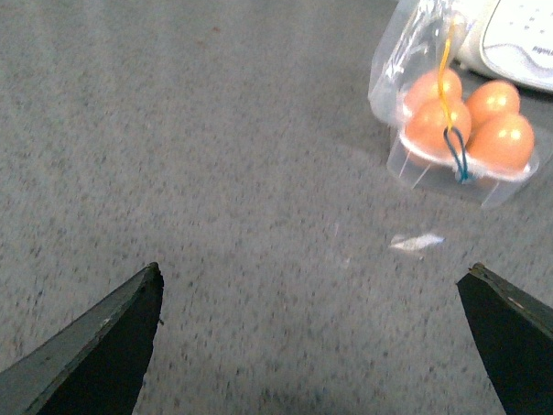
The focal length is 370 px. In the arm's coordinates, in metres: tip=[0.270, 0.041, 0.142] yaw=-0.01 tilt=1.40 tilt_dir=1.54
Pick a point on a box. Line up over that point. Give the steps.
Box: at (425, 169)
Going straight down, the gripper lands at: (274, 404)
Gap right in the image ≈ 0.104 m
Gap up in the image ≈ 0.149 m
Image right, in the arm's axes = (cos(yaw), sin(yaw)) = (cos(-0.01), sin(-0.01)) = (1.000, -0.010)
Image up, in the arm's axes = (-sin(yaw), cos(yaw)) = (0.010, 1.000)
Move = gap right × image right + gap up × image up = 0.104 × (1.000, -0.010) + 0.149 × (0.010, 1.000) = (0.105, 0.148) m
Goal = tip + move = (0.270, 0.041) + (0.105, 0.148) = (0.375, 0.189) m
Length of the move = √(0.105² + 0.148²) = 0.181 m
Lined up to begin with (within 0.02 m)? 0.181 ≥ 0.02, so no
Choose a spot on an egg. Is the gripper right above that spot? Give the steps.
Egg: at (503, 140)
Going straight down, the gripper lands at: (274, 404)
Gap right in the image ≈ 0.148 m
Gap up in the image ≈ 0.149 m
Image right, in the arm's axes = (cos(yaw), sin(yaw)) = (cos(-0.01), sin(-0.01)) = (1.000, -0.010)
Image up, in the arm's axes = (-sin(yaw), cos(yaw)) = (0.010, 1.000)
Move = gap right × image right + gap up × image up = 0.148 × (1.000, -0.010) + 0.149 × (0.010, 1.000) = (0.149, 0.148) m
Goal = tip + move = (0.270, 0.041) + (0.149, 0.148) = (0.419, 0.189) m
Length of the move = √(0.149² + 0.148²) = 0.210 m
Lined up (within 0.02 m)? 0.210 ≥ 0.02, so no
